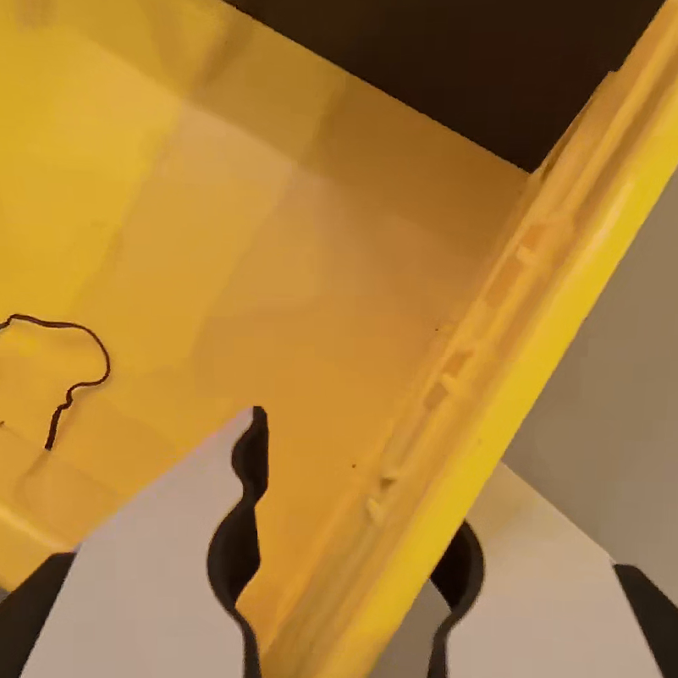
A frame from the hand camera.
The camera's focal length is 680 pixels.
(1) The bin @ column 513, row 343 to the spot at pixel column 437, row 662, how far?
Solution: 46 mm.
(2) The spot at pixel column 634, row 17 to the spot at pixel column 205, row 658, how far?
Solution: 123 mm.
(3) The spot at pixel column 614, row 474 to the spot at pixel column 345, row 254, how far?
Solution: 92 mm.
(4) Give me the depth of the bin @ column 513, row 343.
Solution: 97 mm.
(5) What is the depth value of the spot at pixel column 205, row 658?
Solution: 71 mm.
